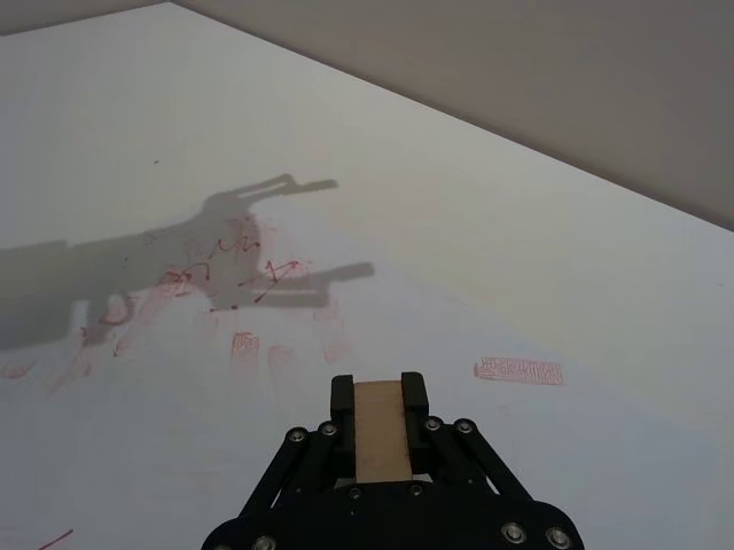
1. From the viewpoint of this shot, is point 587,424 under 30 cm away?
yes
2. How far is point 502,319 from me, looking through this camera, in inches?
approximately 8.5 in
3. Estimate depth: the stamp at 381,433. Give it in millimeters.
approximately 148 mm
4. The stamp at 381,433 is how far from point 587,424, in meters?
approximately 0.091 m
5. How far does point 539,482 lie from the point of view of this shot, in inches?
approximately 6.6 in
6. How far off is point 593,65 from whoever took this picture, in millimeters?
approximately 299 mm
